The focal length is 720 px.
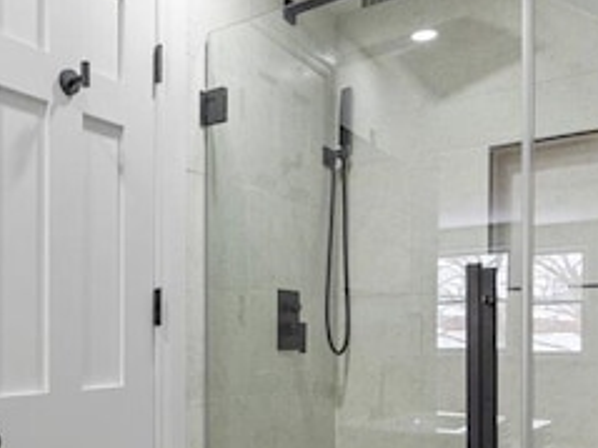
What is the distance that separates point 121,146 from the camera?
73.5 inches

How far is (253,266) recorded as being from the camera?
2176 millimetres

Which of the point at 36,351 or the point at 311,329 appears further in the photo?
the point at 311,329

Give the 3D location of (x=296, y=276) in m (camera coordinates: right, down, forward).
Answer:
(-0.02, 0.16, 2.18)

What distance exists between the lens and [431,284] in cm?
203

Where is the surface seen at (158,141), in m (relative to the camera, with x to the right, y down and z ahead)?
(-0.39, -0.23, 2.00)

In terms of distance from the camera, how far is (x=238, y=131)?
2.23 m

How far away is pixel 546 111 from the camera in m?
1.87

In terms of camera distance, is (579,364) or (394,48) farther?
(394,48)

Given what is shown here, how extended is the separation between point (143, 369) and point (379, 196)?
826mm

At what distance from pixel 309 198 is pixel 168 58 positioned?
573 millimetres

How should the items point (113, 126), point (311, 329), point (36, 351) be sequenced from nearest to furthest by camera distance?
1. point (36, 351)
2. point (113, 126)
3. point (311, 329)

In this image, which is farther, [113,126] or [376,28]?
[376,28]

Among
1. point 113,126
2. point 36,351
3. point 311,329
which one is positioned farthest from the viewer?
point 311,329

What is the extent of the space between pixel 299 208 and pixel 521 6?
718 millimetres

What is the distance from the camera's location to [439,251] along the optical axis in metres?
2.03

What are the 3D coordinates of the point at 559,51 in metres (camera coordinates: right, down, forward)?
(0.54, -0.36, 1.88)

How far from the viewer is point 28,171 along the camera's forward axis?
1577 mm

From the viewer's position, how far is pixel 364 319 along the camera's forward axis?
214 centimetres

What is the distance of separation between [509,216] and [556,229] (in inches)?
4.7

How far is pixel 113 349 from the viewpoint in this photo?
5.79 feet

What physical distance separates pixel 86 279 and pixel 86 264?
0.12 feet

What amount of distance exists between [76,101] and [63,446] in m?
0.83
